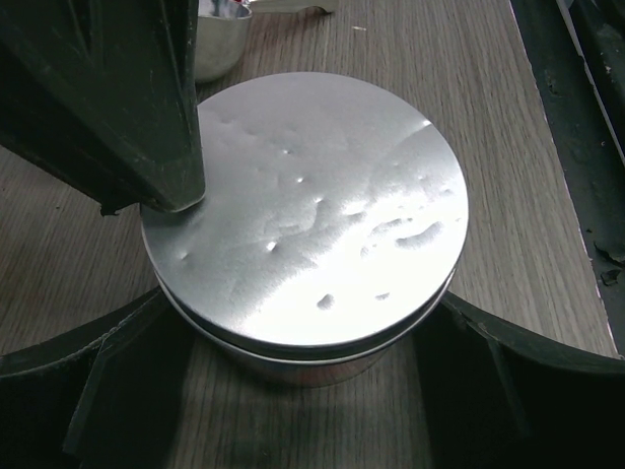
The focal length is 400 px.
Measured from the camera, the surface at <10, 279> is 158 millimetres away.
Straight-line distance, the surface at <145, 124> to the surface at <181, 305>: 39 millimetres.
The surface at <145, 124> appears at a camera distance of 77 millimetres.
Looking at the surface at <52, 194> and the surface at <302, 312>, the one further back is the surface at <52, 194>.
